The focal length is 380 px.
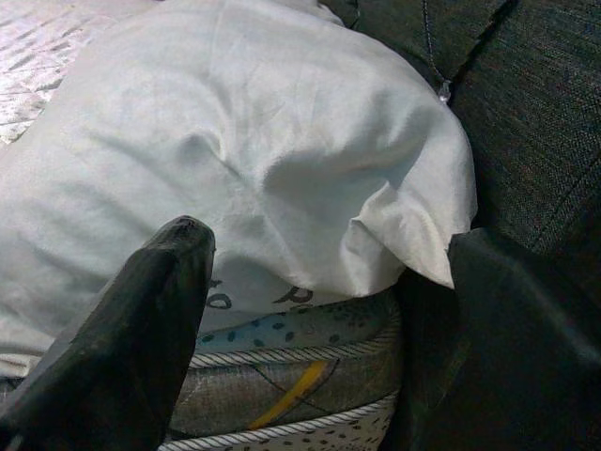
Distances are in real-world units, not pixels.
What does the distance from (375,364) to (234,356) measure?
4.23 inches

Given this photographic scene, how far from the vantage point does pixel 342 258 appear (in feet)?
0.67

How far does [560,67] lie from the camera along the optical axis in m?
0.17

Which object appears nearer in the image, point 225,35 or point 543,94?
point 543,94

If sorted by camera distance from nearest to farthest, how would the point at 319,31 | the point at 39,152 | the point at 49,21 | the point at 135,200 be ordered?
the point at 135,200
the point at 39,152
the point at 319,31
the point at 49,21

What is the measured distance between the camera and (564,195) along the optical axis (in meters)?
0.17

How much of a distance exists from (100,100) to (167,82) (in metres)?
0.05

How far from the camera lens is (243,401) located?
274mm

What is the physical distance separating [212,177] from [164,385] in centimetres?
13.9

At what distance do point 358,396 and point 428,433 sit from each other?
71mm

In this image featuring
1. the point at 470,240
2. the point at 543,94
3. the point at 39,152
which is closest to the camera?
the point at 470,240

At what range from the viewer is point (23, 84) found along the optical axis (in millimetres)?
620

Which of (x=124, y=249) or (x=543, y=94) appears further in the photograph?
(x=124, y=249)

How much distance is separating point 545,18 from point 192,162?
17.9cm

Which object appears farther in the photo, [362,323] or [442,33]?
[362,323]

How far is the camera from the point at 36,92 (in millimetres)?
603

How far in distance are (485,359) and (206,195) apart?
15.2 cm

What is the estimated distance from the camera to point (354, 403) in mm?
304

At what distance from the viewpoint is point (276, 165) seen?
7.39 inches

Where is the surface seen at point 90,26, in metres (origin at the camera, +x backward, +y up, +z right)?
(-0.937, 0.482, -0.515)

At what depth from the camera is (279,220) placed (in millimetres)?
196

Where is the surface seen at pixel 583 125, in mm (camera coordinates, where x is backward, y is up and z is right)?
(-158, 40, 116)

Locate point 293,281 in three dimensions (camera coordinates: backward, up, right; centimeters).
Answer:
(-20.8, -3.1, -0.4)
